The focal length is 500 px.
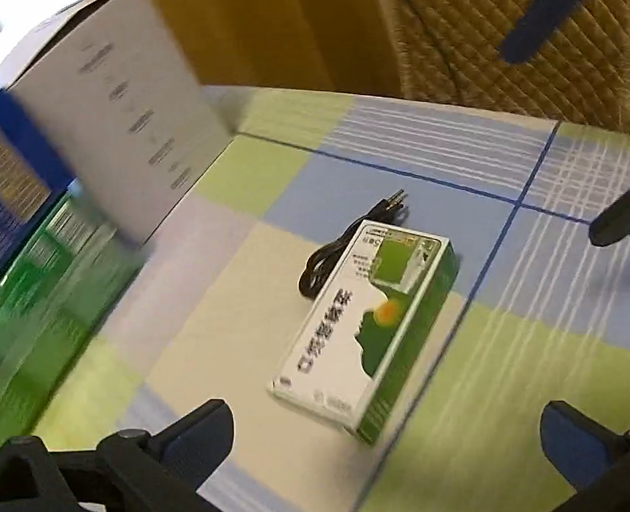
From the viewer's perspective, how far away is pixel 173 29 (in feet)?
1.85

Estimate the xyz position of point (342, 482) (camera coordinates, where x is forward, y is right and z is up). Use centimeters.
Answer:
(23.1, 1.1, -11.3)

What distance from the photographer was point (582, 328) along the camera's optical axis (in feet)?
0.75

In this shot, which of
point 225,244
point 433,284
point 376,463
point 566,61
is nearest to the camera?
point 376,463

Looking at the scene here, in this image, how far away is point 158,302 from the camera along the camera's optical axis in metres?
0.36

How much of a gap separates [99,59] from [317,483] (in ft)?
1.06

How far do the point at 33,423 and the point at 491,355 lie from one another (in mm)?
339

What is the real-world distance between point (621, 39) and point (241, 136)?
1.757ft

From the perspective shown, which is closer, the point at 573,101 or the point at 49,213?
the point at 49,213

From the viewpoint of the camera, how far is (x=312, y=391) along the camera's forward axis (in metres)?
0.23

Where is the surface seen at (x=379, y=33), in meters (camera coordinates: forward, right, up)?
(0.881, 0.111, 0.424)

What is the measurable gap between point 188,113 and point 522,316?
31.5 cm

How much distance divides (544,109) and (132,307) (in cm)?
70.2

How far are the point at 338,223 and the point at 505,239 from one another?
4.47 inches

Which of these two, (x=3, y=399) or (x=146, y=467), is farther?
(x=3, y=399)

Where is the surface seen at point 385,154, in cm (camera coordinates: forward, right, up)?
(36.6, 5.1, 7.6)

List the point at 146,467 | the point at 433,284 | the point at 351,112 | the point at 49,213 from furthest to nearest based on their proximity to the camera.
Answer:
the point at 351,112 → the point at 49,213 → the point at 433,284 → the point at 146,467

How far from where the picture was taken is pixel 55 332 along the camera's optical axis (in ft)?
1.10

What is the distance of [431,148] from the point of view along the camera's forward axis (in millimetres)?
353

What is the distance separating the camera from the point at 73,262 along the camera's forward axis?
1.107ft

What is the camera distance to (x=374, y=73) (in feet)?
3.01

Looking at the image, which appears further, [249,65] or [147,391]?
[249,65]

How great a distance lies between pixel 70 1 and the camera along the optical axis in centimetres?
48.2
